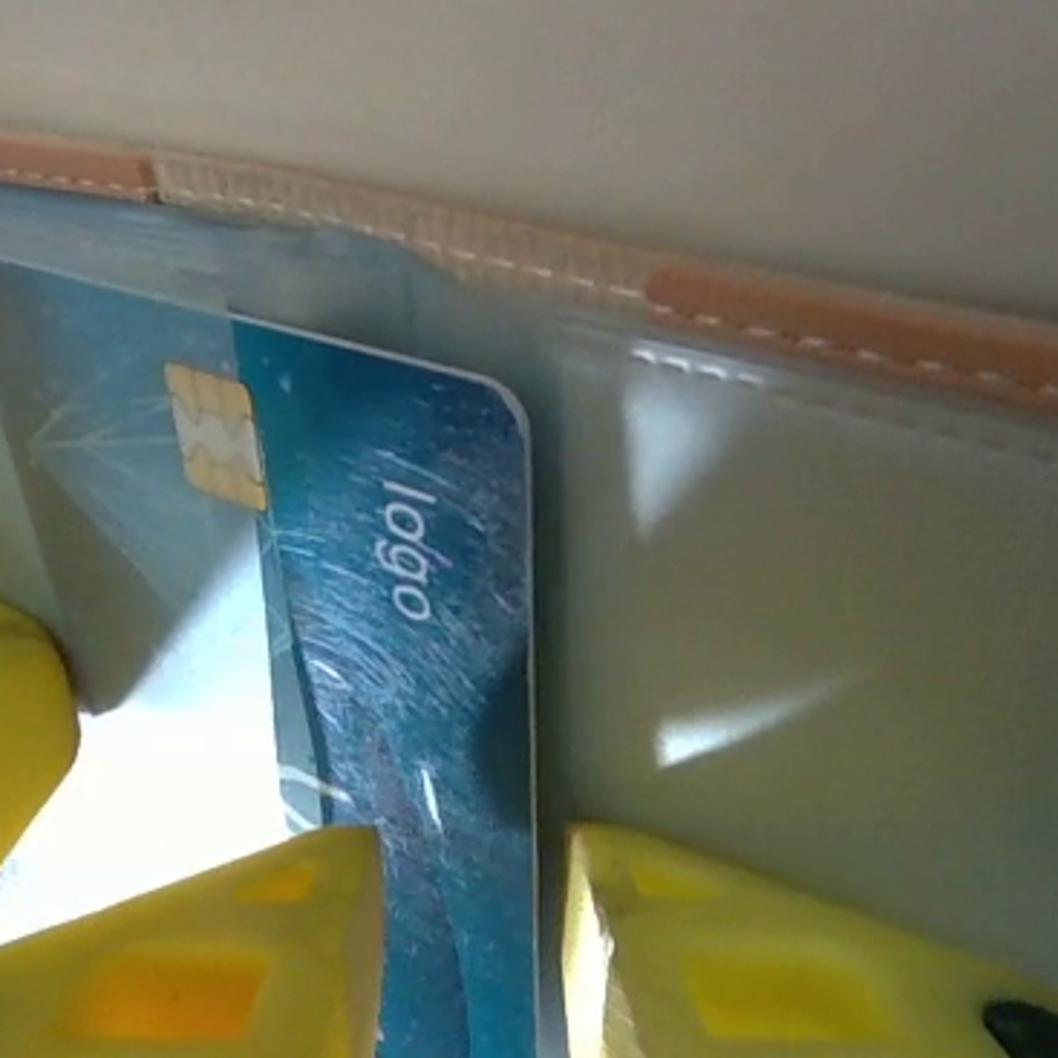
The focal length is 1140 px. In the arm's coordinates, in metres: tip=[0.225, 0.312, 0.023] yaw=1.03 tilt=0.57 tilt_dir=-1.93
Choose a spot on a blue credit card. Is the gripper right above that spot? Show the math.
Blue credit card: pixel (405, 621)
Where the gripper would land: (475, 880)
Offset right in the image: about -0.007 m
Offset up in the image: about 0.025 m
Image right, in the arm's axes = (cos(yaw), sin(yaw)) = (cos(1.03), sin(1.03)) = (0.515, 0.857)
Image up, in the arm's axes = (-sin(yaw), cos(yaw)) = (-0.857, 0.515)
Move = offset right * image right + offset up * image up = -0.007 * (0.515, 0.857) + 0.025 * (-0.857, 0.515) = (-0.025, 0.007) m
Goal = tip + move = (0.225, 0.312) + (-0.025, 0.007) = (0.200, 0.319) m
Length of the move = sqrt((-0.025)^2 + 0.007^2) = 0.026 m
Lined up (within 0.02 m)? 0.026 >= 0.02, so no
